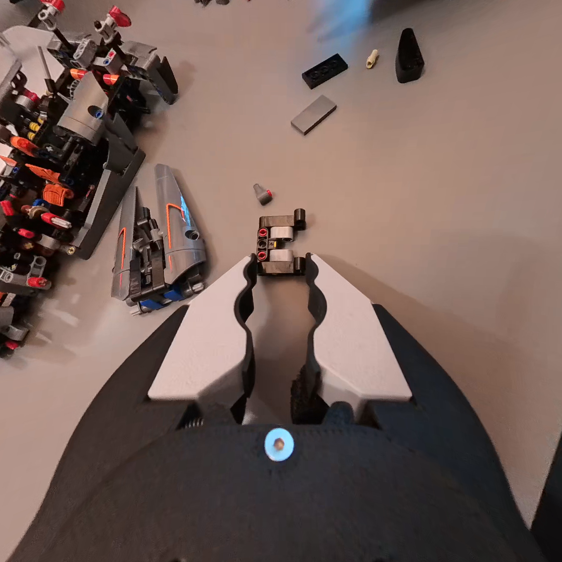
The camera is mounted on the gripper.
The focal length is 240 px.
(1) Please identify which of the black plate at (325, 70) and the small black sub-assembly at (279, 243) is nearest the camera.
Solution: The small black sub-assembly
(2) depth of the red pin at (270, 193)
Solution: 0.164 m
(3) Okay, how far behind pixel (538, 289) does the grey tile at (313, 118) sit?
Solution: 0.050 m
(4) How far off is the part-built car chassis at (61, 152) from the small black sub-assembly at (279, 243)?
Solution: 0.181 m
(5) Guess how far pixel (359, 329) is from the lens.
Solution: 0.082 m
(6) Which is closer to the camera if you compare the part-built car chassis at (61, 152) and pixel (555, 411)?
Solution: Pixel (555, 411)
(7) Guess how far pixel (481, 318) is from the lens.
Solution: 0.127 m
